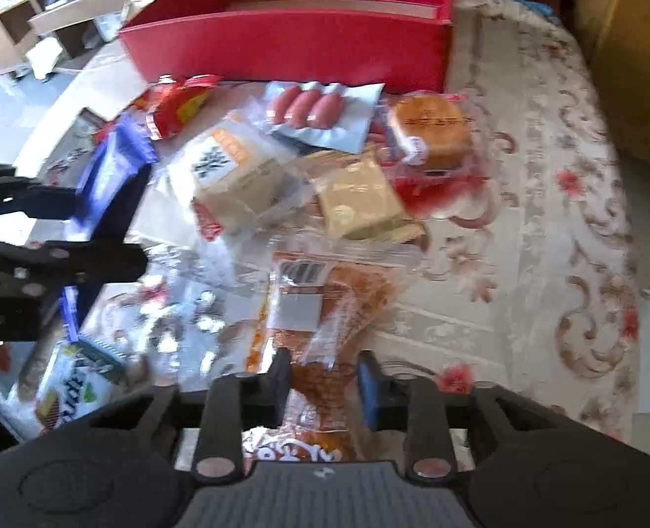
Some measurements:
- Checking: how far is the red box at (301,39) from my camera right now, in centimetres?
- 22.7 cm.
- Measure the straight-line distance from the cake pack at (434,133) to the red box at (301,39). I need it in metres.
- 0.119 m.
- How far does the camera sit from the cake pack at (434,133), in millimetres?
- 203 mm.
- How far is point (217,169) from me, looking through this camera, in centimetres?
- 18.8 cm.
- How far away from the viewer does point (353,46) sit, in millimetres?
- 222 mm.
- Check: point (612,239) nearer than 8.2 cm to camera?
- Nope.
